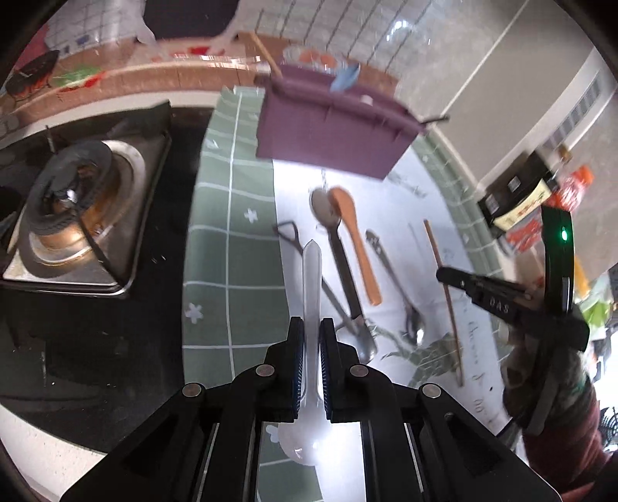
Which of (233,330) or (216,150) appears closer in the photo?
(233,330)

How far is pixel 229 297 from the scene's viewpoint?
174 mm

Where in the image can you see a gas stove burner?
(77, 216)

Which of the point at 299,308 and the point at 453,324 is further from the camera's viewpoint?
the point at 453,324

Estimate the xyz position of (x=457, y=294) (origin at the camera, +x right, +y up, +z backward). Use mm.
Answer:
(197, -44, -272)

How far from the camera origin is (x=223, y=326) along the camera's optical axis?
162 millimetres

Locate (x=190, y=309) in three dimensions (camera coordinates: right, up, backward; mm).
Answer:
(-86, -35, -154)

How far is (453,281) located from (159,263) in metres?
0.276

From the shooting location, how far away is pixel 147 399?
115 millimetres

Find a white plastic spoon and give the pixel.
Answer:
[312, 278]

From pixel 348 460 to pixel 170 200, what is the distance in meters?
0.276

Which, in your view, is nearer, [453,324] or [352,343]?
[352,343]

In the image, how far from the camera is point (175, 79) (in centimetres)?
26.3

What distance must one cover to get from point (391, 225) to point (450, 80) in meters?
0.393

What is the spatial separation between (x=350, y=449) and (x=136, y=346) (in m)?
0.184

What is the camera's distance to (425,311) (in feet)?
0.781

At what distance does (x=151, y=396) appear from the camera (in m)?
0.117

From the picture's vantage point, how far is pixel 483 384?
221 millimetres

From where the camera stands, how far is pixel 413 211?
31.4 cm

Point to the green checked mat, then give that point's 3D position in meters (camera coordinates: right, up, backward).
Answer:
[232,239], at (-0.067, 0.018, -0.196)
